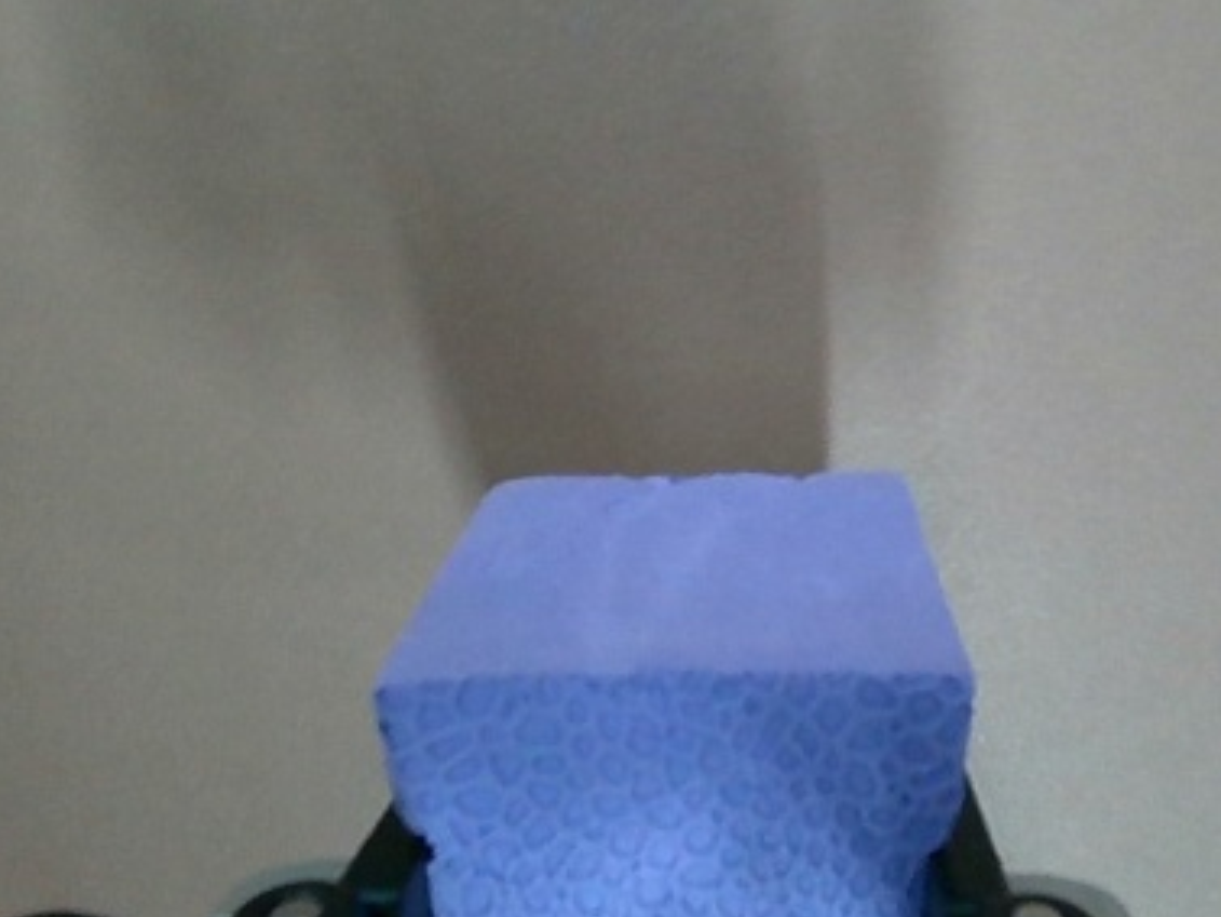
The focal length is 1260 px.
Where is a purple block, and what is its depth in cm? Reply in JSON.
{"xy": [675, 701], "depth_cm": 12.2}
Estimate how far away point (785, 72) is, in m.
0.208
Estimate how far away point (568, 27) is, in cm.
20.5
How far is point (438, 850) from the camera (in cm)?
12.5
